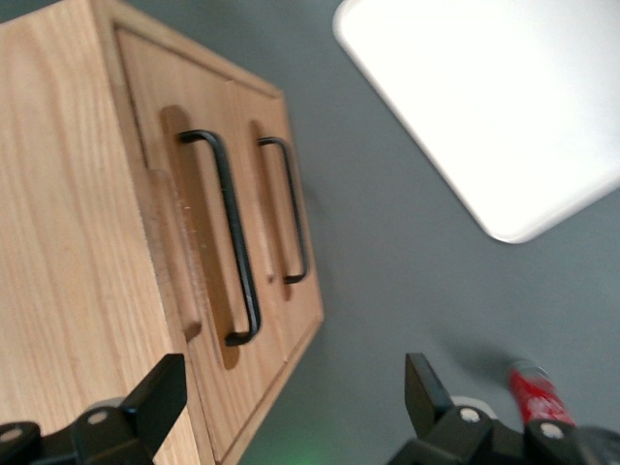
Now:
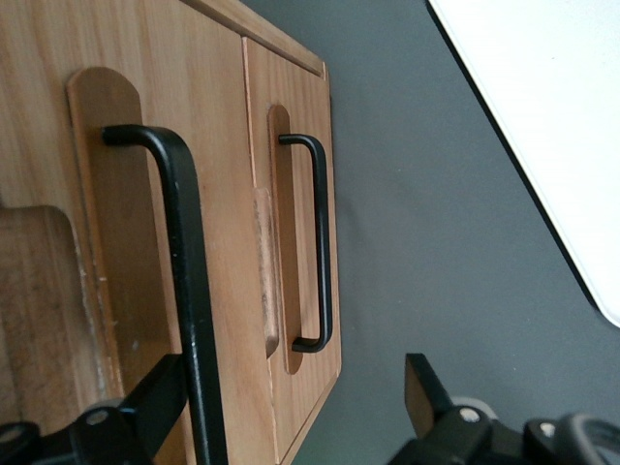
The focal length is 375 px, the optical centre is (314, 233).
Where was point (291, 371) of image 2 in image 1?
[286, 298]
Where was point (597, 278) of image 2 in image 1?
[483, 212]
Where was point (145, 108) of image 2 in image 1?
[192, 124]
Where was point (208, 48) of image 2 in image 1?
[213, 89]
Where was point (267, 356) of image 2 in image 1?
[269, 284]
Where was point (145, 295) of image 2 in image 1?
[204, 221]
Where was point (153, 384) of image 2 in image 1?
on the gripper
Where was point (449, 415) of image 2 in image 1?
on the gripper
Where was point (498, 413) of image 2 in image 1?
[439, 323]
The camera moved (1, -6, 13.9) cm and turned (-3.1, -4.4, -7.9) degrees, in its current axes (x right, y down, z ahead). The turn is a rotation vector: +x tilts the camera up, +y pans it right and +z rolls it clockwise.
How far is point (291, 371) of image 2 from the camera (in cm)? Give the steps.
In image 1: (286, 298)
Lens distortion: small
With the camera's turn undone = (286, 298) rotated by (3.1, 4.4, 7.9) degrees = (308, 275)
Shift in y = 275 − 371 = -96 px
Pixels from centre = 275 − 233 = 42 px
Depth = (focal length × move down − pixels from centre × move ahead) ÷ shift = (375 × (-6) − 42 × 13.9) ÷ (-96) = (-2250 − 583.8) ÷ (-96) = -2833.8 ÷ (-96) = 29.5 cm
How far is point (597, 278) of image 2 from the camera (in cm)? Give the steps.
In image 1: (483, 212)
Lens distortion: small
With the camera's turn undone = (483, 212) rotated by (3.1, 4.4, 7.9) degrees = (522, 217)
Shift in x = 522 − 597 = -75 px
Pixels from centre = 522 − 314 = 208 px
Depth = (focal length × move right − pixels from centre × move ahead) ÷ shift = (375 × 1 − 208 × 13.9) ÷ (-75) = (375 − 2891.2) ÷ (-75) = -2516.2 ÷ (-75) = 33.5 cm
